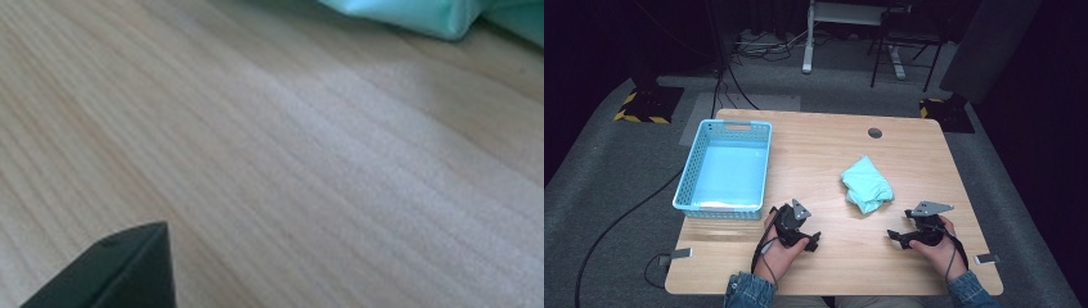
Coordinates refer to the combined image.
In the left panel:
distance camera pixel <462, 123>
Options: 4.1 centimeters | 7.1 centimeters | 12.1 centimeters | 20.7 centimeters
12.1 centimeters
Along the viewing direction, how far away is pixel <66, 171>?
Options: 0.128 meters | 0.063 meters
0.128 meters
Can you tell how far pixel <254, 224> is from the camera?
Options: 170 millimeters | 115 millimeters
115 millimeters
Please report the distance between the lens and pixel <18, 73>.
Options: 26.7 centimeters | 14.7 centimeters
14.7 centimeters
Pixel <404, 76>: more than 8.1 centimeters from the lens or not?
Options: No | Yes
Yes
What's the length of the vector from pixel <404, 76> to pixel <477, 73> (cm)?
1.8 centimeters
